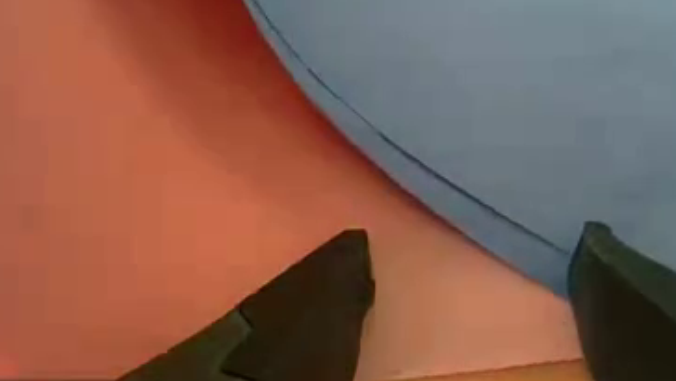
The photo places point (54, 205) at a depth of 12.1 cm.
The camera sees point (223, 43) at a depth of 12.4 cm.
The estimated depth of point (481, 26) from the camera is 11.5 cm.
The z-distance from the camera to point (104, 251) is 11.9 cm.
